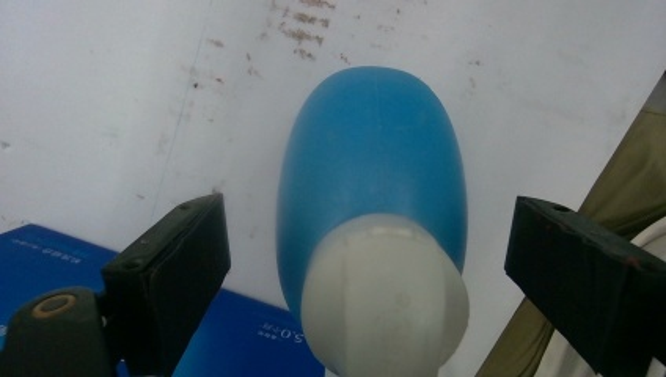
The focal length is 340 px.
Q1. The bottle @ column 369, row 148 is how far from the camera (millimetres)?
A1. around 83 mm

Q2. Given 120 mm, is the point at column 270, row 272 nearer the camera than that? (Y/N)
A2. N

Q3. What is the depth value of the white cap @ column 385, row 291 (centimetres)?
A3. around 6.0 cm

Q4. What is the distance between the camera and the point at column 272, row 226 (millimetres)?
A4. around 263 mm

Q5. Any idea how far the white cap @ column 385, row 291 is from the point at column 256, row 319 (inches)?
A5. around 8.7 in

